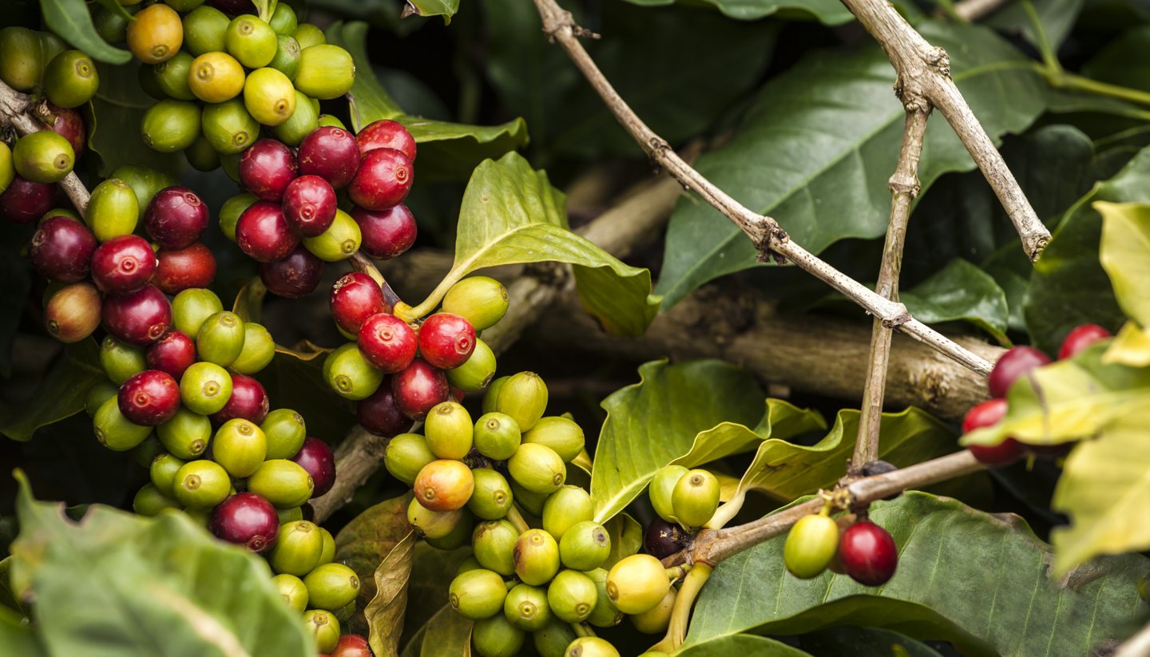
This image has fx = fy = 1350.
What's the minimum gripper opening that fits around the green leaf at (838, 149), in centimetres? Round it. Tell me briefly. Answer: In reality, the green leaf at (838, 149) is 6 centimetres wide.
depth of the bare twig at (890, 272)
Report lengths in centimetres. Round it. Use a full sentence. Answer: From the viewpoint of this photo, the bare twig at (890, 272) is 34 centimetres away.
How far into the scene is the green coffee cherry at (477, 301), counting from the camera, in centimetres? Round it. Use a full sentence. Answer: Looking through the camera, the green coffee cherry at (477, 301) is about 32 centimetres away.
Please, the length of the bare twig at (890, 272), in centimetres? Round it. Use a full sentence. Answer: In the real world, the longest dimension of the bare twig at (890, 272) is about 10 centimetres.
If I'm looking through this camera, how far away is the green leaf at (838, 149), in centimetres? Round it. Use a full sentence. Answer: Along the camera's viewing axis, the green leaf at (838, 149) is 41 centimetres out.
